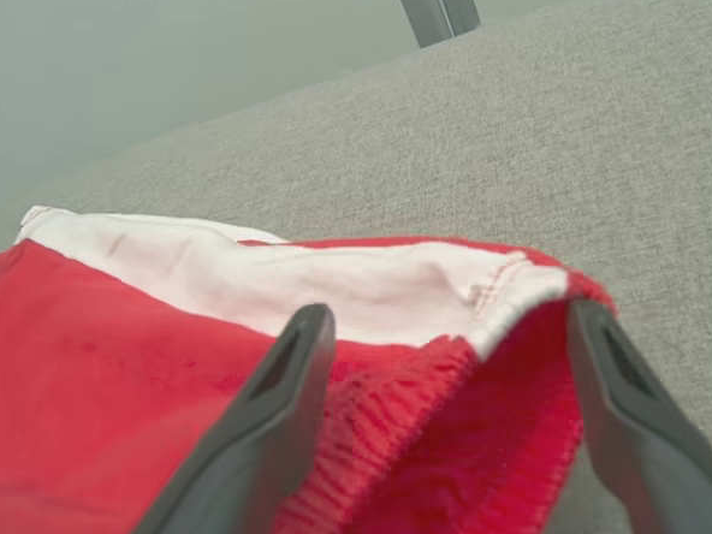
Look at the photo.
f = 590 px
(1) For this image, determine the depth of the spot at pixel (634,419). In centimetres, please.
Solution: 7.6 centimetres
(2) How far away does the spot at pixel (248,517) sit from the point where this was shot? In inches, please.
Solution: 2.8 inches
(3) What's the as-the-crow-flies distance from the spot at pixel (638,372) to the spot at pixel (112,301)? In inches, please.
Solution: 7.6 inches
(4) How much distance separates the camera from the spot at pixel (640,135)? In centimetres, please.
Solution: 19.3 centimetres
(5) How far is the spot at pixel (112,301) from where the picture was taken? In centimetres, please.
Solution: 22.6 centimetres
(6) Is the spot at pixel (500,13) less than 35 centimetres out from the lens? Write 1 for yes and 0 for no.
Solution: 0
